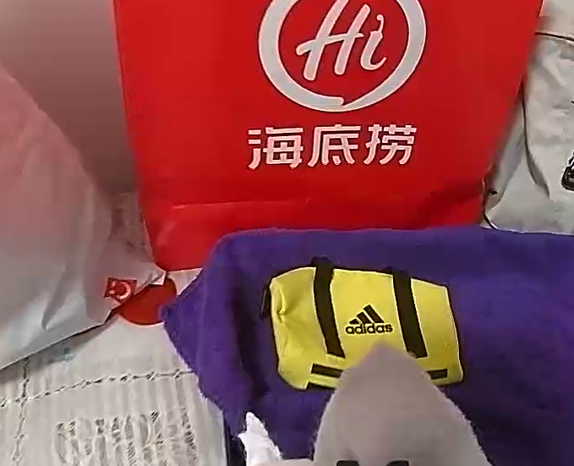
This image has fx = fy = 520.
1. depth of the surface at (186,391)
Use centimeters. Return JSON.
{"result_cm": 27}
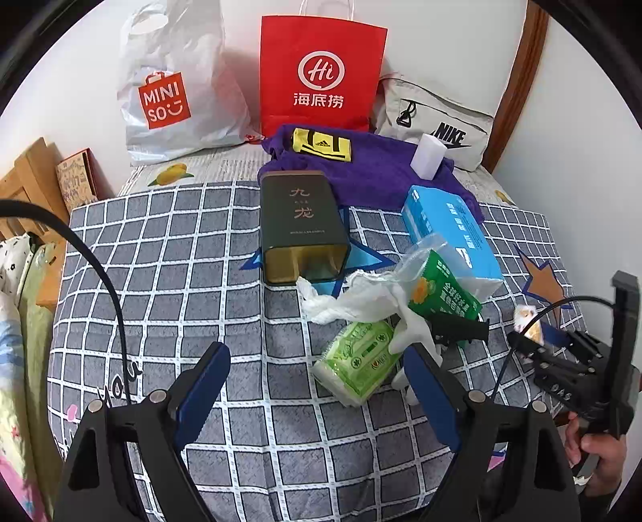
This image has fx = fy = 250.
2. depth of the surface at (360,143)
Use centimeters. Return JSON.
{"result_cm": 44}
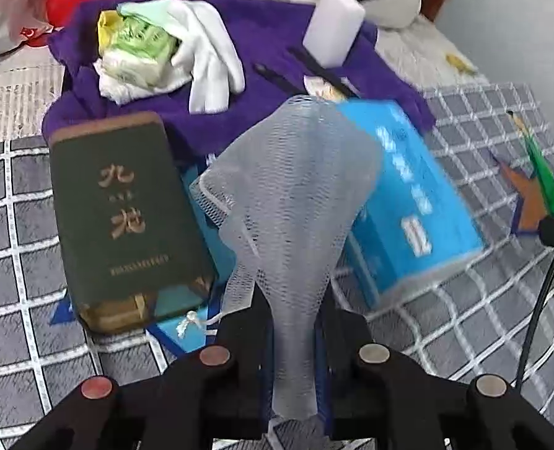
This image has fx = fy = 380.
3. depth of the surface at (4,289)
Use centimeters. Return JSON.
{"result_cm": 20}
